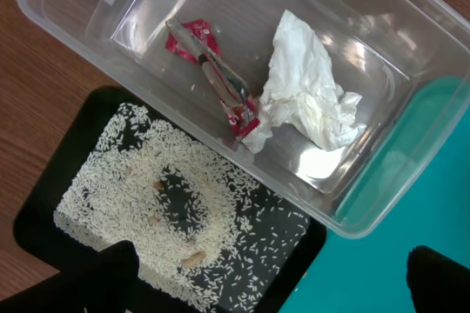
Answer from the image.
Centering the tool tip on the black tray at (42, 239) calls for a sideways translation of 25 centimeters to the left.
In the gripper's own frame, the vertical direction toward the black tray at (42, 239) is down.
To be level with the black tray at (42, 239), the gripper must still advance 16 centimeters.
